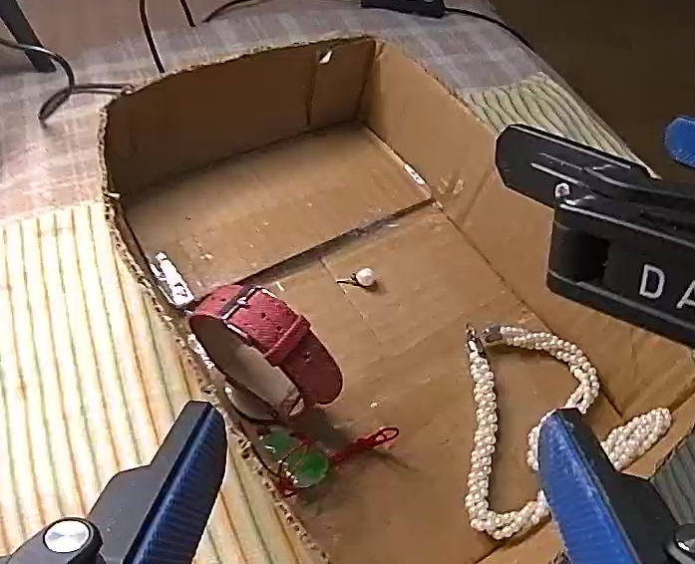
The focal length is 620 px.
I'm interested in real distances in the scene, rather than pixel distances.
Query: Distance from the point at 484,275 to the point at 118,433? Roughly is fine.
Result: 193 millimeters.
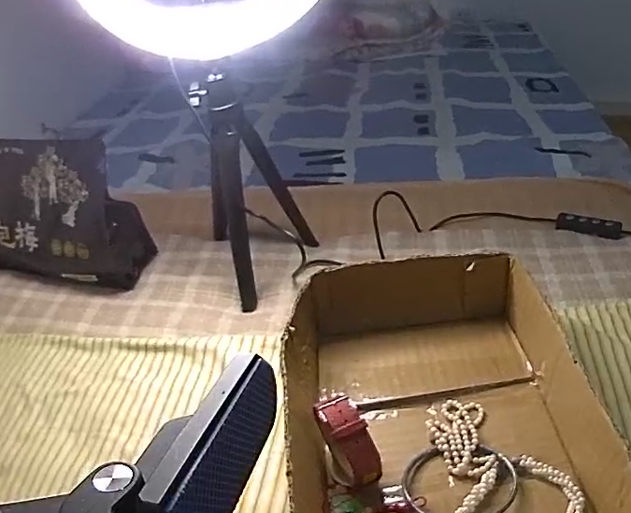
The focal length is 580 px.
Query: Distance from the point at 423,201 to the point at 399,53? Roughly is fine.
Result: 667 millimeters.
